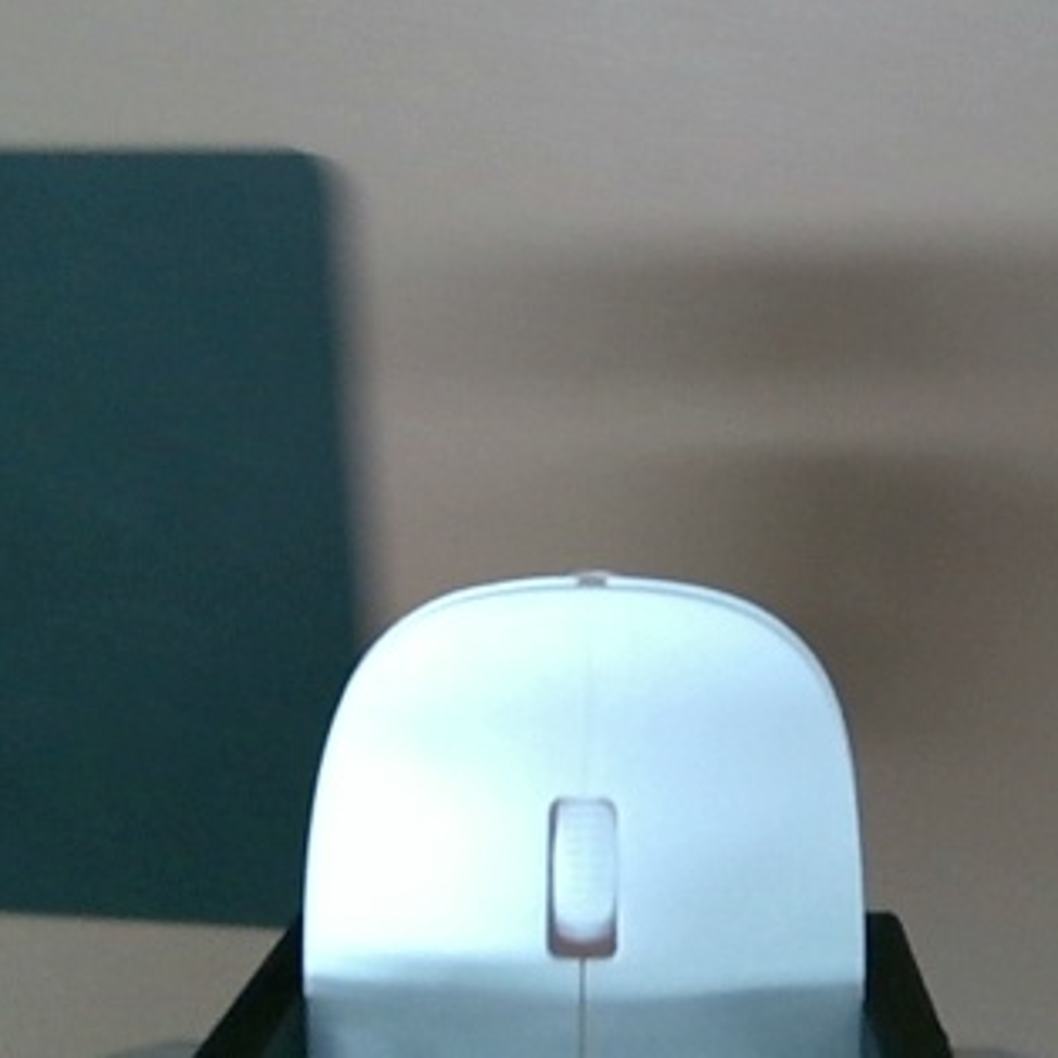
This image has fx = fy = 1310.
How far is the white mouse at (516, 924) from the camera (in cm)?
13.9
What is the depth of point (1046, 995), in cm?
34.6
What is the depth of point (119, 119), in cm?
29.4
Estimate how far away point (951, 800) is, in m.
0.330
